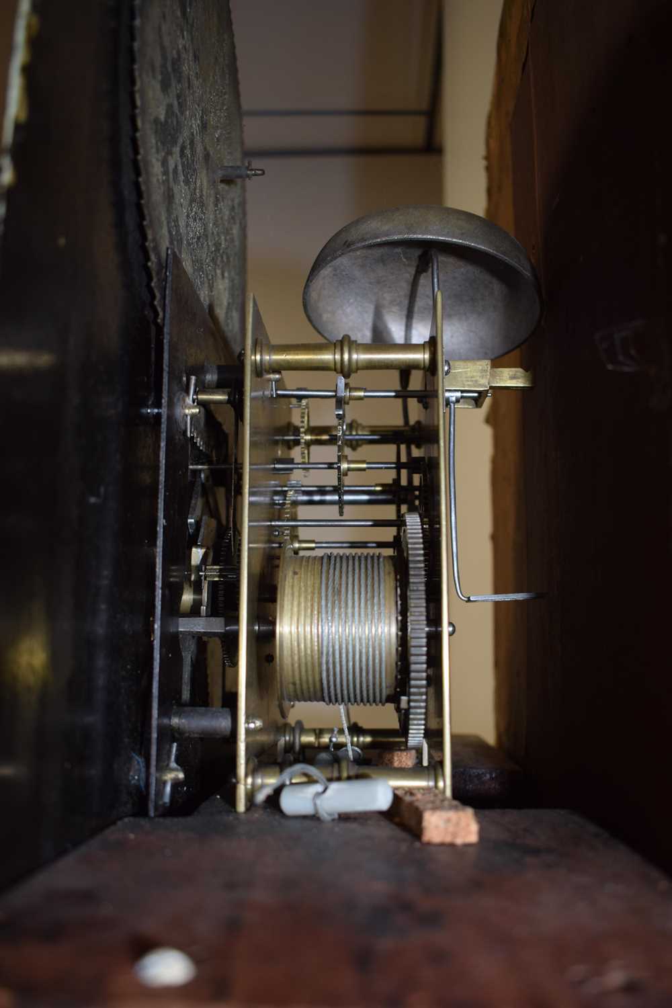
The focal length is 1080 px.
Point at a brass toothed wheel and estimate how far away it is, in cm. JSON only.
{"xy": [415, 628], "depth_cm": 33.6}
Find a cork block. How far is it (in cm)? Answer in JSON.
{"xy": [435, 816], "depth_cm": 29.0}
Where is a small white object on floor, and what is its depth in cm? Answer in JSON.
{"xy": [165, 968], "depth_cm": 21.9}
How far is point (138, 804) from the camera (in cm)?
32.8
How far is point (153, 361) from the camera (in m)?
0.353
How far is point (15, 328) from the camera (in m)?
0.260
